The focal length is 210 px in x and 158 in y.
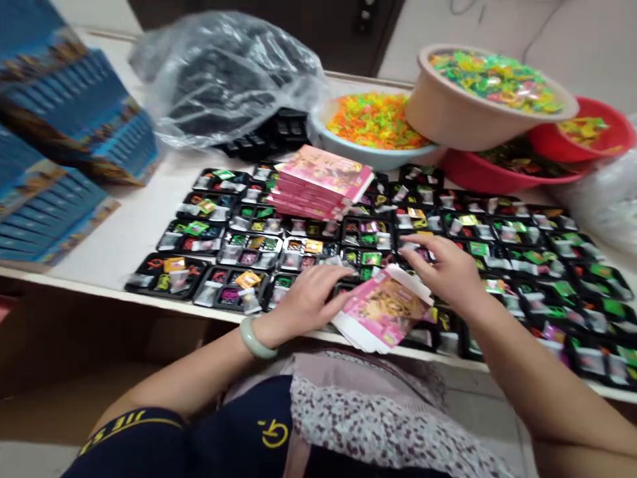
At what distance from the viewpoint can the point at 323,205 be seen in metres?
0.386

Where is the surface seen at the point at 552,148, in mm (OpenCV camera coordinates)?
(528, -272, 497)

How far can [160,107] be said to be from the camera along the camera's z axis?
444 millimetres

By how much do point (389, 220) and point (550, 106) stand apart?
40.3 centimetres

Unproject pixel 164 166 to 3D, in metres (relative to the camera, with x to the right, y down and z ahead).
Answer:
(-0.385, -0.240, 0.507)

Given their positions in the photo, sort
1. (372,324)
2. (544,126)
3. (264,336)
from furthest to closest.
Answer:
(544,126) > (372,324) > (264,336)

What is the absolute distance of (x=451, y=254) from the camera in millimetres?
263

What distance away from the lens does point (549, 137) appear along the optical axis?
0.488 meters

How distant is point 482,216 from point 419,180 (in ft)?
0.634

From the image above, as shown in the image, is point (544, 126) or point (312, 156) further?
point (544, 126)

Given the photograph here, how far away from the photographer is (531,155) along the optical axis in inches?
20.83

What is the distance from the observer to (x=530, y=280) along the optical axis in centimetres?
47.0

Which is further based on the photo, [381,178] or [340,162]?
[381,178]

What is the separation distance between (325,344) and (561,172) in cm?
73.4

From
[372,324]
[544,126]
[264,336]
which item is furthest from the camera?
[544,126]

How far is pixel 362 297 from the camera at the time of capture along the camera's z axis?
0.369m

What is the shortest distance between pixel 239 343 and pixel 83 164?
55.4 cm

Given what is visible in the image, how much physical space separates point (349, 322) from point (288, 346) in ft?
0.374

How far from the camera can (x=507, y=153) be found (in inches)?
21.43

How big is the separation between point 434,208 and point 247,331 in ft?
1.693

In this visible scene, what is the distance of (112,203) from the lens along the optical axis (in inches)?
16.77

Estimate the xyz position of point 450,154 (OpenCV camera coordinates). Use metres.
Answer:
(0.345, -0.292, 0.564)

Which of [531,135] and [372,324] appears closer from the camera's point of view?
[372,324]
